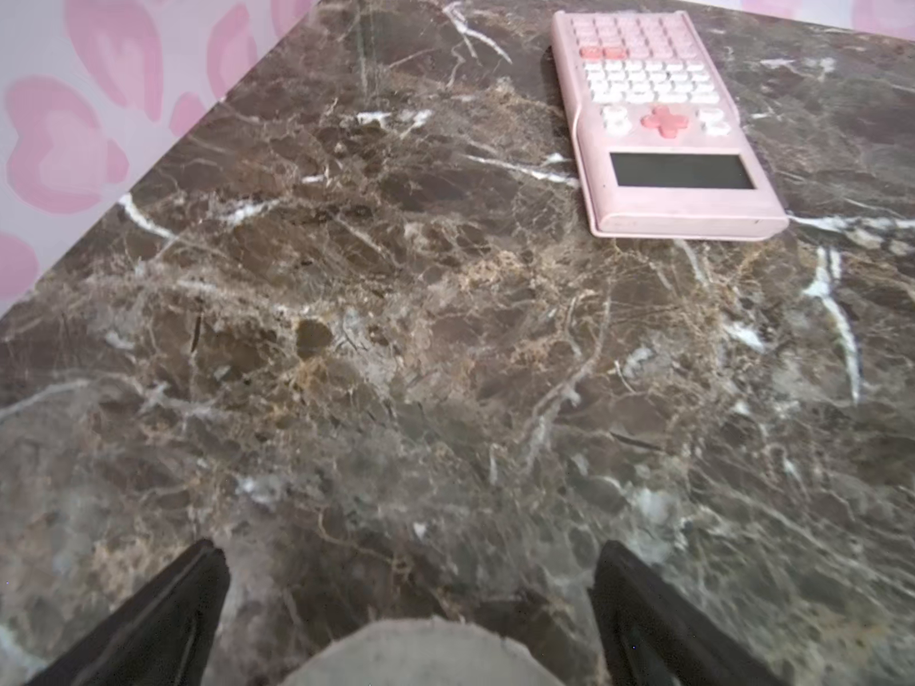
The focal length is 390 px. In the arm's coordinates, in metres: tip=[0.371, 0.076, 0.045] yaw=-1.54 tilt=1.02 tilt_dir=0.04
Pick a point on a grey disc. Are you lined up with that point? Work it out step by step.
Grey disc: pixel (421, 653)
Spot straight below the gripper: (410, 565)
Offset right in the image: about 0.003 m
Offset up in the image: about -0.021 m
Image right, in the arm's axes = (cos(yaw), sin(yaw)) = (cos(-1.54), sin(-1.54)) = (0.031, -1.000)
Image up, in the arm's axes = (-sin(yaw), cos(yaw)) = (1.000, 0.031)
Move = offset right * image right + offset up * image up = 0.003 * (0.031, -1.000) + (-0.021) * (1.000, 0.031) = (-0.021, -0.004) m
New position = tip + move = (0.371, 0.076) + (-0.021, -0.004) = (0.350, 0.072) m
Length of the move = sqrt((-0.021)^2 + (-0.004)^2) = 0.021 m
Lined up (within 0.02 m)? 0.021 >= 0.02, so no
